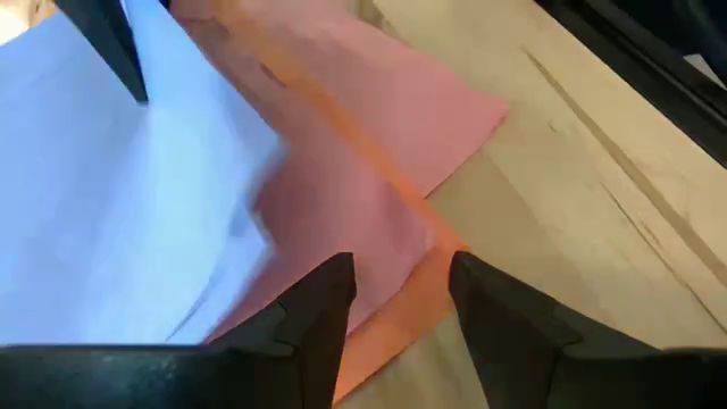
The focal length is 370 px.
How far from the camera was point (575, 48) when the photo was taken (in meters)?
0.132

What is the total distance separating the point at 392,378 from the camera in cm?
10.2

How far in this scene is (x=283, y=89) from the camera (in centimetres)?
15.3

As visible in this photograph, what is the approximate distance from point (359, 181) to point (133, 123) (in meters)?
0.109

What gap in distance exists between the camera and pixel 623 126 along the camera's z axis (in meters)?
0.117

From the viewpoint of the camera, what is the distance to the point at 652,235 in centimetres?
10.3

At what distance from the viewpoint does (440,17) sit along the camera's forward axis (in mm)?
150

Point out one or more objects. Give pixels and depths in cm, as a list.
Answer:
- blue sheet [126, 216]: 14.3 cm

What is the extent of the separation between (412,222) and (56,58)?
20.4 cm

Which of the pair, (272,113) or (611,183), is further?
(272,113)

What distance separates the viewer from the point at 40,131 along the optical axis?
0.169 metres

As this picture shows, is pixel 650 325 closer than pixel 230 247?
Yes

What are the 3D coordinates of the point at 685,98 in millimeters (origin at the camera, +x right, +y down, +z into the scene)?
(102, -35, 117)

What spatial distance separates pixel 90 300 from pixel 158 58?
0.328ft

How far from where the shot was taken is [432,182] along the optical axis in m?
0.123

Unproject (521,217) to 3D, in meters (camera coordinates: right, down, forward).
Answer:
(0.048, 0.003, 0.112)

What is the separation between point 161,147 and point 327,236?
0.085 metres
